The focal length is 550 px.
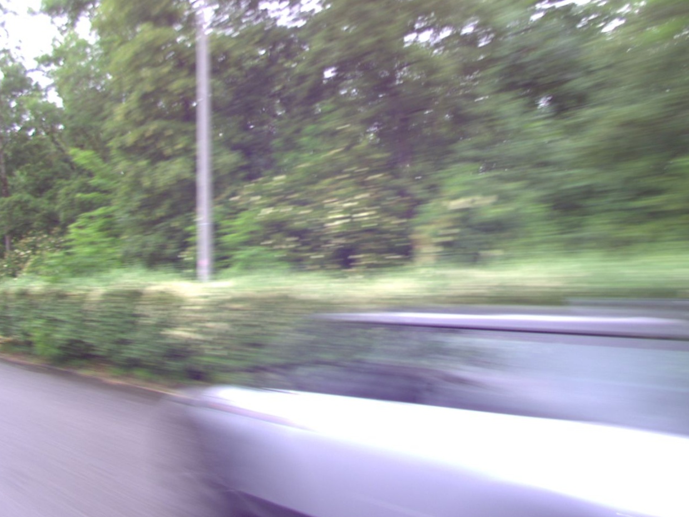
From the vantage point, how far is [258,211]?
16731 millimetres

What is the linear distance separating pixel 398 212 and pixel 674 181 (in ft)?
23.7

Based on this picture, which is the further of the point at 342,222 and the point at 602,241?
the point at 342,222

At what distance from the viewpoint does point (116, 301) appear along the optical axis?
8.90 metres

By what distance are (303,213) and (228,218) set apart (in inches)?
160

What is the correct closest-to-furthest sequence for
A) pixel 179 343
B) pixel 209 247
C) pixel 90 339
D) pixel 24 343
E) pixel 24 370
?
pixel 179 343 → pixel 90 339 → pixel 24 370 → pixel 24 343 → pixel 209 247

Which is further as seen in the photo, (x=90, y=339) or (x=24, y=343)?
(x=24, y=343)

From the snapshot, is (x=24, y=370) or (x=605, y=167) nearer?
(x=24, y=370)

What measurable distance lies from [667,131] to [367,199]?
268 inches

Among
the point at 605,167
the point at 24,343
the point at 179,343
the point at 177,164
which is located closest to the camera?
the point at 179,343

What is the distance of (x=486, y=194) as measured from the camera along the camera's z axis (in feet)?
37.5

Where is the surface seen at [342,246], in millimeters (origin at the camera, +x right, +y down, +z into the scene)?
(-56, -311, 14716)

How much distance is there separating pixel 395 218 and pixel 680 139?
6.55 metres

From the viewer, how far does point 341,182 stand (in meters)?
15.3

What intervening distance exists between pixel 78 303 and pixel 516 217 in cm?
798

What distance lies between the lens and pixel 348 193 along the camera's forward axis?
14.8 meters

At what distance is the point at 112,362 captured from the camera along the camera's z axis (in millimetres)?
10188

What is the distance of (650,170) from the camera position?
10.1 meters

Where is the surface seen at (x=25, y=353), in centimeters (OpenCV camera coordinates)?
(-711, 205, 1218)

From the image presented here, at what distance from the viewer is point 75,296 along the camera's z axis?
988 cm

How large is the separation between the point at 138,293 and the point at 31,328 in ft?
13.7

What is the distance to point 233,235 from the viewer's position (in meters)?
17.5

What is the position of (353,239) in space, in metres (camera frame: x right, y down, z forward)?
(0.24, -0.48, 14.33)
